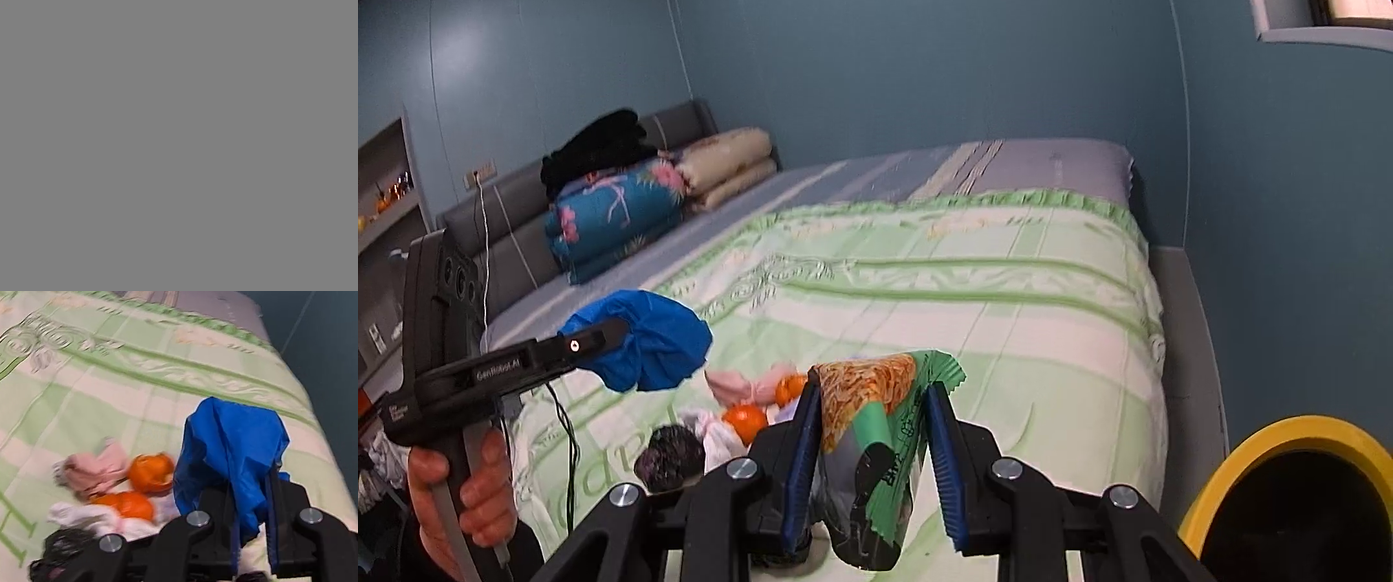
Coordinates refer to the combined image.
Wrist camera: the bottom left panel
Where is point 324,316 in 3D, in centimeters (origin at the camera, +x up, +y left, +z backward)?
(62.6, -74.7, -122.2)

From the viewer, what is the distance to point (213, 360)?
0.584 meters

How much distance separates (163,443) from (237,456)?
305mm

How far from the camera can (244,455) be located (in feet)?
0.314

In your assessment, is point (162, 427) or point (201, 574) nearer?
point (201, 574)

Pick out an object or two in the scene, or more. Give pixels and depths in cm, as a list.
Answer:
- pink scrap (94, 469): 29.3 cm
- crumpled blue bag (234, 448): 9.8 cm

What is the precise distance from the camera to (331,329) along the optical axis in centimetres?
114.7

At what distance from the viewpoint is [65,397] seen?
406mm

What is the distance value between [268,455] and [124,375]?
1.385ft

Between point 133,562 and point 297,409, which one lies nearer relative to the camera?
point 133,562

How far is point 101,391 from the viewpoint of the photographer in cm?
44.0

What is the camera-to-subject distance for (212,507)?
87 millimetres

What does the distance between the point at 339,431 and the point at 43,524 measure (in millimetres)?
1042

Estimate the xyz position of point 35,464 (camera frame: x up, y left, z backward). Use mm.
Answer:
(-39, 179, -312)

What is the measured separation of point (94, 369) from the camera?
0.474m

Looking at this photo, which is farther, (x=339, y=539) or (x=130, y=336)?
(x=130, y=336)

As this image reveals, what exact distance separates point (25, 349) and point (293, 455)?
0.511 meters

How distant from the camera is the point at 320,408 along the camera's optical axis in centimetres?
112.6
